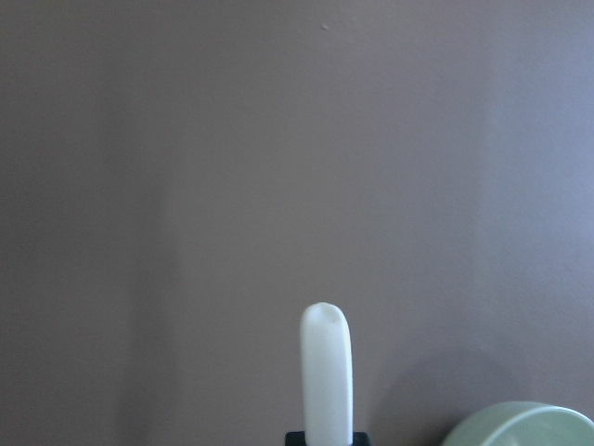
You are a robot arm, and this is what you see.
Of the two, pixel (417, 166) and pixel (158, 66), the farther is pixel (417, 166).
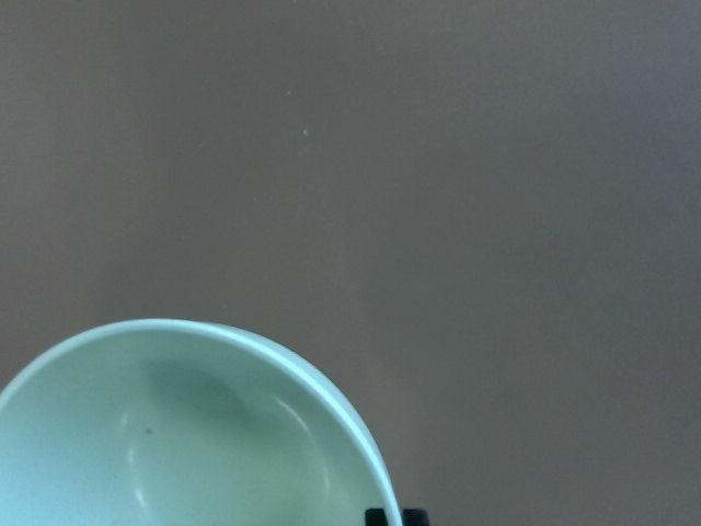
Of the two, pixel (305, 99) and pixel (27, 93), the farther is pixel (27, 93).
